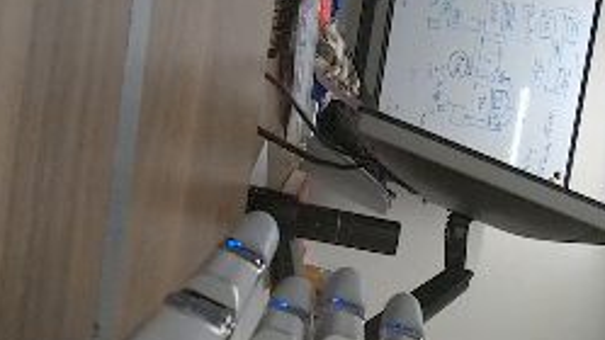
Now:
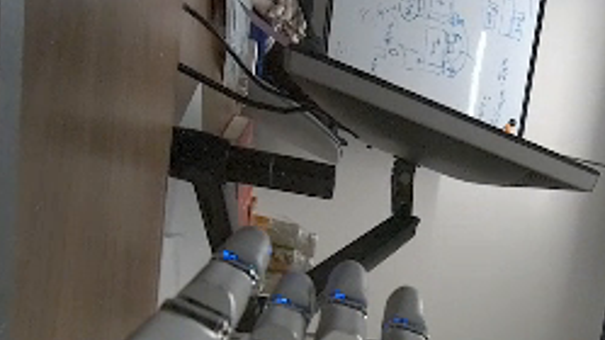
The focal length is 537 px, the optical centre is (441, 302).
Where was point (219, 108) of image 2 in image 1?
[281, 163]
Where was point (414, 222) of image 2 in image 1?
[467, 275]
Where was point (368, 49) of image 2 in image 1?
[417, 106]
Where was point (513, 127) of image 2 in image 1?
[559, 179]
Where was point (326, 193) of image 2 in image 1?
[389, 249]
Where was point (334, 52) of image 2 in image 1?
[385, 108]
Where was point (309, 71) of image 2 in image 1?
[369, 127]
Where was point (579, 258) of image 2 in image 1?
out of view
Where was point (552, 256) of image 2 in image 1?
[597, 308]
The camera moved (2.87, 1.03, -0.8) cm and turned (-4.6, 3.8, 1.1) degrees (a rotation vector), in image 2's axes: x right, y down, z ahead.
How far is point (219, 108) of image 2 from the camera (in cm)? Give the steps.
In image 1: (281, 163)
Lens distortion: small, but non-square pixels can throw off triangulation
Depth ≈ 93.4 cm
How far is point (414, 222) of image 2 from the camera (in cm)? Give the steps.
In image 1: (467, 275)
Lens distortion: small, but non-square pixels can throw off triangulation
Depth ≈ 86.3 cm
